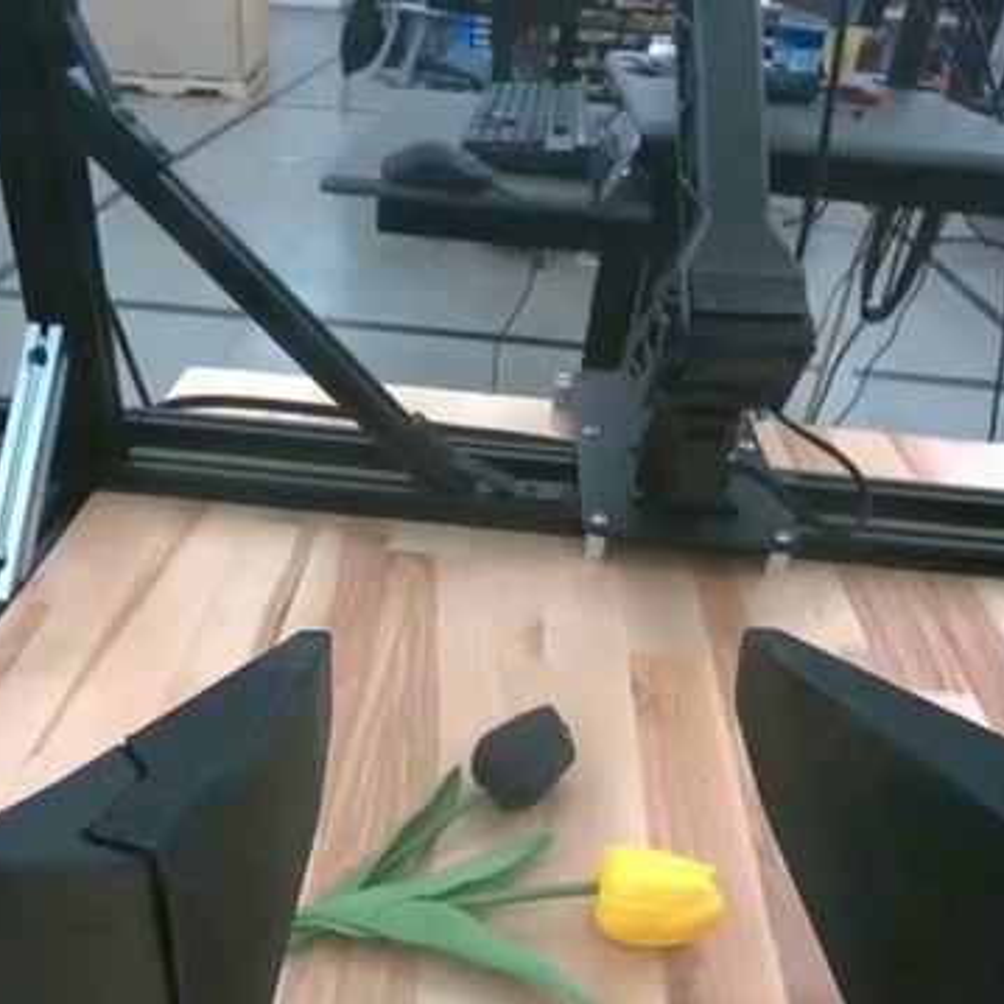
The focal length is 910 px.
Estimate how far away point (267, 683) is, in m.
0.089
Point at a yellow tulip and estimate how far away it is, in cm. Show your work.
Position in the image: (655, 896)
Edge pixels: (597, 896), (722, 896)
Apparent size = 722 - 597 = 125 px
Real size ≈ 4.4 cm
Distance = focal length * real size / apparent size = 910 * 4.4 / 125 = 32.0 cm
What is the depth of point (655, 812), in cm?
38.4
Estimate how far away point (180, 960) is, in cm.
6.3
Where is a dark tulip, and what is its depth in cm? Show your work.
Position in the image: (527, 753)
Edge pixels: (484, 794), (561, 717)
Apparent size = sqrt((561 - 484)^2 + (794 - 717)^2) = 109 px
Real size ≈ 4.5 cm
Distance = focal length * real size / apparent size = 910 * 4.5 / 109 = 37.6 cm
